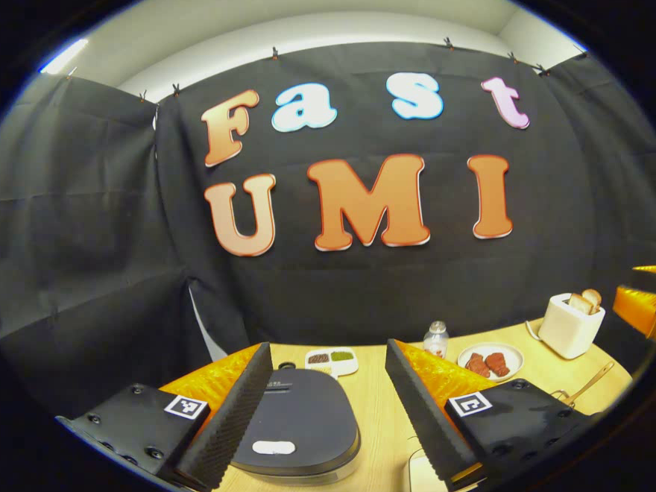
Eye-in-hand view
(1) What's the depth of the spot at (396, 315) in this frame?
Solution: 0.771 metres
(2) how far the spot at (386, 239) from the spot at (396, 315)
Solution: 0.304 metres
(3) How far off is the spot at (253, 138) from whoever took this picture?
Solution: 0.762 metres
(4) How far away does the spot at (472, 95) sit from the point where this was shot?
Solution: 0.540 metres
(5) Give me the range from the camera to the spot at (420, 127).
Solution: 0.628 metres
